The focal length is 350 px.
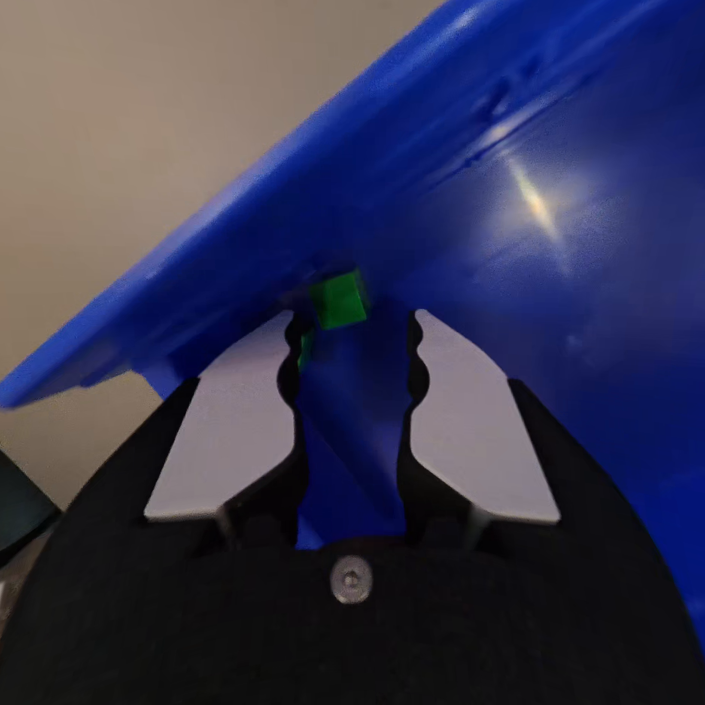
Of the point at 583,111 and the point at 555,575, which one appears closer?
the point at 555,575

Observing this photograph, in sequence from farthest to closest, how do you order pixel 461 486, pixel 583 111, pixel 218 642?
pixel 583 111 > pixel 461 486 > pixel 218 642

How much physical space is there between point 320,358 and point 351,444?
5.2 centimetres

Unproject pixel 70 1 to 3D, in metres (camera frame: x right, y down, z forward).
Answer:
(-0.115, -0.143, 0.136)

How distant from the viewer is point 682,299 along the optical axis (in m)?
0.145

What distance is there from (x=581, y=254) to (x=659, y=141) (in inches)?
1.81

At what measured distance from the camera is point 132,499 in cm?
6.5

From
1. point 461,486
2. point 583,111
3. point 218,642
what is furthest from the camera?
point 583,111

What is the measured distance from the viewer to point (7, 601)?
1373 millimetres

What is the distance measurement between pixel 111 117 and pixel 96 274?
0.074 meters

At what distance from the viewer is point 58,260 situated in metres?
0.179

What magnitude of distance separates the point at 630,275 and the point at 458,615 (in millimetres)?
158

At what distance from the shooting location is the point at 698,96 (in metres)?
0.120

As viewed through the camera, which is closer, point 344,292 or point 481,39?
point 481,39

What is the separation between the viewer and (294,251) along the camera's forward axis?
0.355ft

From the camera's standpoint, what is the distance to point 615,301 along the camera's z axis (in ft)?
0.489

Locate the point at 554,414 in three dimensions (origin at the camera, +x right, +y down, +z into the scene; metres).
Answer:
(0.100, 0.030, 0.172)

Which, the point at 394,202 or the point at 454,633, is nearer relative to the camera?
the point at 454,633

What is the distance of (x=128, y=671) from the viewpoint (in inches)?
1.68

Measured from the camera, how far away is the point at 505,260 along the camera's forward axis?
14.9cm

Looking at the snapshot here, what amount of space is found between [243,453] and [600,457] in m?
0.183

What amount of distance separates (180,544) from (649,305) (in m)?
0.188

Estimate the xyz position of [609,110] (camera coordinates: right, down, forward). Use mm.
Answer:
(96, -91, 125)
